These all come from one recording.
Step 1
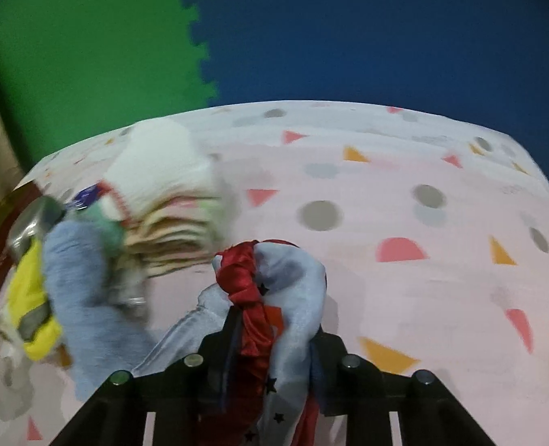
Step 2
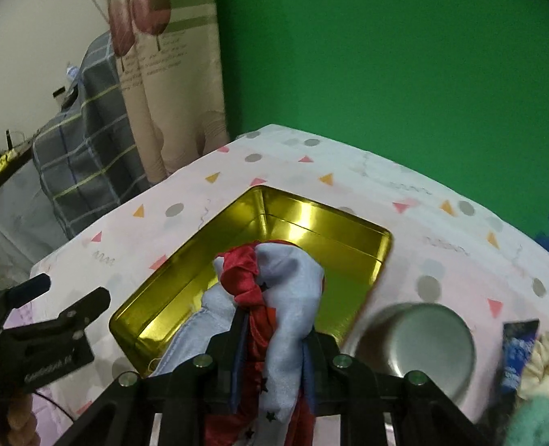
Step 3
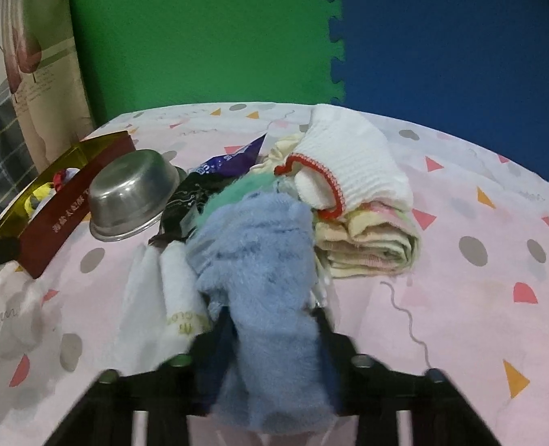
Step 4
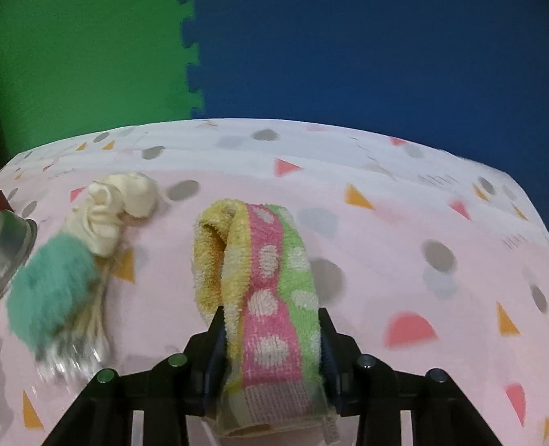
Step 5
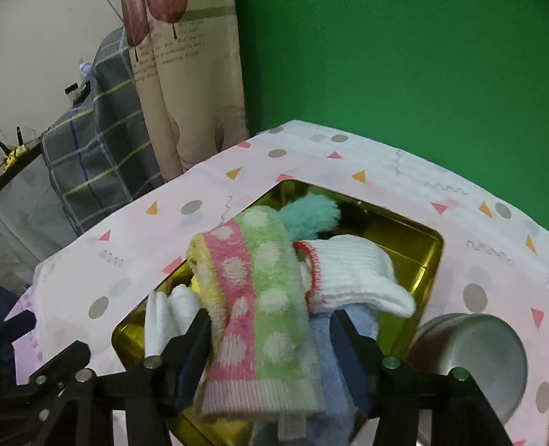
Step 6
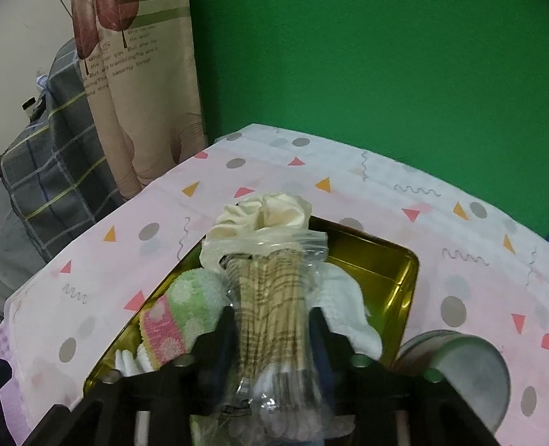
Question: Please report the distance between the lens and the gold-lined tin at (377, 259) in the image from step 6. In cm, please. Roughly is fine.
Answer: Seen from the camera, the gold-lined tin at (377, 259) in the image from step 6 lies at a depth of 20 centimeters.

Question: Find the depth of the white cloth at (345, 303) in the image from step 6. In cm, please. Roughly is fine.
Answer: The white cloth at (345, 303) in the image from step 6 lies at roughly 13 centimeters from the camera.

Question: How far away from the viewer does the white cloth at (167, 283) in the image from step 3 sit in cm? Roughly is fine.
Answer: Relative to the camera, the white cloth at (167, 283) in the image from step 3 sits at a depth of 12 centimeters.

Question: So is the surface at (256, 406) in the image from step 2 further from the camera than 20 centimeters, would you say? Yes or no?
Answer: no

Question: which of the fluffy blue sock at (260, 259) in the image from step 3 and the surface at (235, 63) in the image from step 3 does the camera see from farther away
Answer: Given the fluffy blue sock at (260, 259) in the image from step 3 and the surface at (235, 63) in the image from step 3, the farther one from the lens is the surface at (235, 63) in the image from step 3.

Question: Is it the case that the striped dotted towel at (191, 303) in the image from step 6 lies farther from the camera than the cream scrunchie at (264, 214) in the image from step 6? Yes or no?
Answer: no

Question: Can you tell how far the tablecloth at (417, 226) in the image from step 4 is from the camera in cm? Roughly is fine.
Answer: The depth of the tablecloth at (417, 226) in the image from step 4 is 18 centimeters.

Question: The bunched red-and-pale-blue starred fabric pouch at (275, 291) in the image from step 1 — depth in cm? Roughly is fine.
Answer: The estimated depth of the bunched red-and-pale-blue starred fabric pouch at (275, 291) in the image from step 1 from the camera is 10 centimeters.

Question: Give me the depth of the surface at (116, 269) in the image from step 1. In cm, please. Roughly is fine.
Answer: The z-distance from the camera to the surface at (116, 269) in the image from step 1 is 14 centimeters.

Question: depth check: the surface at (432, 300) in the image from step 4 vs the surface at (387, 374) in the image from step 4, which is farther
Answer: Of the pair the surface at (432, 300) in the image from step 4 and the surface at (387, 374) in the image from step 4, the one farther out is the surface at (432, 300) in the image from step 4.

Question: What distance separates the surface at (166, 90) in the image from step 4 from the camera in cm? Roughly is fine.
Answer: In camera coordinates, the surface at (166, 90) in the image from step 4 has a depth of 32 centimeters.

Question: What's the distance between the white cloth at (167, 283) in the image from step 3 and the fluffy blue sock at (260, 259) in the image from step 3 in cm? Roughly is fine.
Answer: distance from the white cloth at (167, 283) in the image from step 3 to the fluffy blue sock at (260, 259) in the image from step 3 is roughly 6 centimeters

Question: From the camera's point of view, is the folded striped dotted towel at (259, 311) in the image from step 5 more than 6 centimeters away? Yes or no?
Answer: yes

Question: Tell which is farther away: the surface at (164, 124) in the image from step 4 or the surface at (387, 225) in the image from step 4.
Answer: Of the surface at (164, 124) in the image from step 4 and the surface at (387, 225) in the image from step 4, the more remote from the camera is the surface at (164, 124) in the image from step 4.

